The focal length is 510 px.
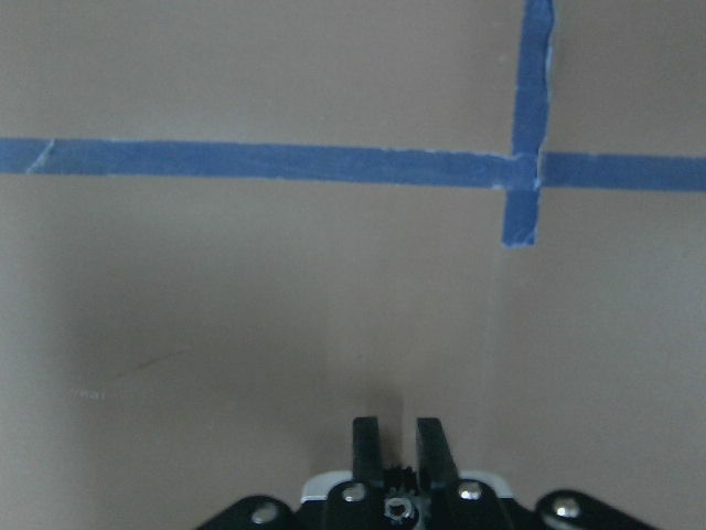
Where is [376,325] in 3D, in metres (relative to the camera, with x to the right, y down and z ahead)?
(0.006, 0.018, 0.157)

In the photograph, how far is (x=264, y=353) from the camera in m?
0.16

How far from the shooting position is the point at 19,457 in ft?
0.55

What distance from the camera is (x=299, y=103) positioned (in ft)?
0.47

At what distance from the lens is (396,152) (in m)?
0.15

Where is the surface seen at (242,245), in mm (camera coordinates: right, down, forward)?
(-34, -6, 152)

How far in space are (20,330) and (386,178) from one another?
122mm

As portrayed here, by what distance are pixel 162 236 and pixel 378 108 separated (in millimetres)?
73

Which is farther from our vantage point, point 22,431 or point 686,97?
point 22,431

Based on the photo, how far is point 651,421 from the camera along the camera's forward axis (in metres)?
0.16

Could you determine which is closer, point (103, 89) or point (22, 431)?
point (103, 89)

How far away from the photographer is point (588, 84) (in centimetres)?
14.3

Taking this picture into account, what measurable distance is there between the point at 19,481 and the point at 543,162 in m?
0.20

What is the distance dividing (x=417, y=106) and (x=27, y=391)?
0.15 meters

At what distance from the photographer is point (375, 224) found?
0.494 feet

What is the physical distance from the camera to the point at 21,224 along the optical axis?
0.15m

